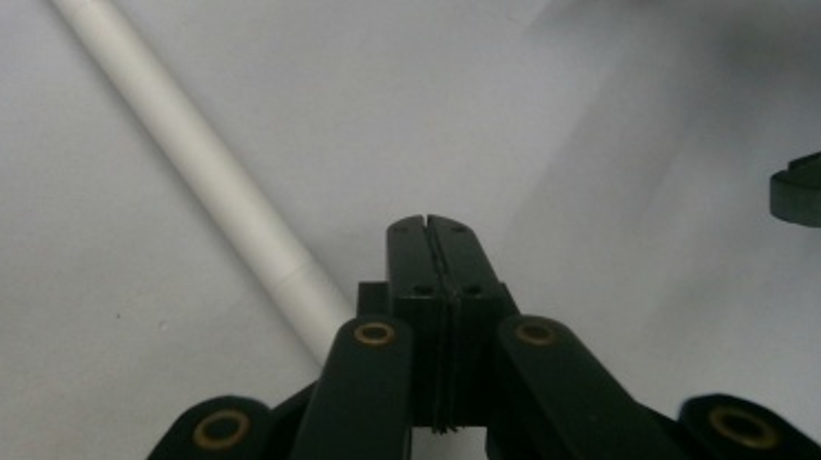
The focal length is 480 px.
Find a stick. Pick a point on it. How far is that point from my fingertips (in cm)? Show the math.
Where the fingertips would meet: at (415, 262), depth ≈ 11.4 cm
Stick: at (193, 164), depth ≈ 12.0 cm
Forward = object depth − fingertip depth = 12.0 − 11.4 = 0.6 cm
Right of the fingertips ≈ -5.5 cm
Down from the fingertips ≈ -2.4 cm
Straight-line distance = √(forward² + right² + down²) = √(0.6² + (-5.5)² + (-2.4)²) = 6.0 cm
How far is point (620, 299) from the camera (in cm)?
11.9
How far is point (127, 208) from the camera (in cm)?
11.4
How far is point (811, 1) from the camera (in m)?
0.17
